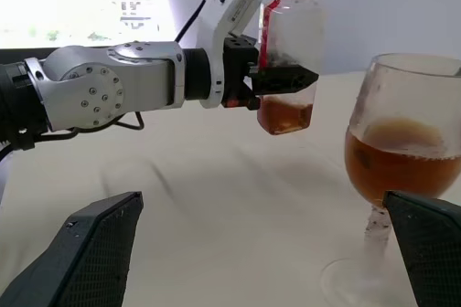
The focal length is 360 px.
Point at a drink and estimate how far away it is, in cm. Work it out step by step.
Location: (398, 154)
Edge pixels: (346, 168), (445, 152)
Size in pixels = sqrt((445 - 346)^2 + (168 - 152)^2) = 100 px
Actual size ≈ 5.4 cm
Depth = focal length * actual size / size in pixels = 360 * 5.4 / 100 = 19.4 cm
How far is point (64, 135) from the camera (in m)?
0.33
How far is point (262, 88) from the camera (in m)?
0.34
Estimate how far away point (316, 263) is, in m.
0.28
